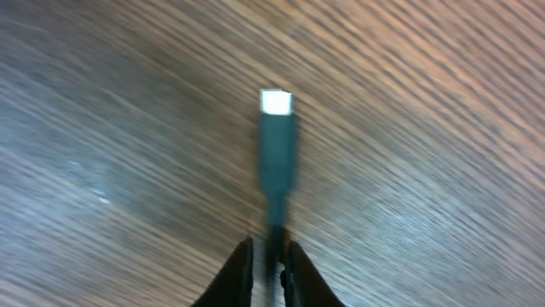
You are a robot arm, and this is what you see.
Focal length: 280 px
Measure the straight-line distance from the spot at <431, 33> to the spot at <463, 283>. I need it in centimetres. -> About 9.0 centimetres, straight-line.
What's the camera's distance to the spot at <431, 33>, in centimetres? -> Close to 8.2 centimetres.
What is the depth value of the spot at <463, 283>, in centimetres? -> 10.2 centimetres, roughly.
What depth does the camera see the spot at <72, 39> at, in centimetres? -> Approximately 8.0 centimetres.
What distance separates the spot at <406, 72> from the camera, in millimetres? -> It's about 85 millimetres away.
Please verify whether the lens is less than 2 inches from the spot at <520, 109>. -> no
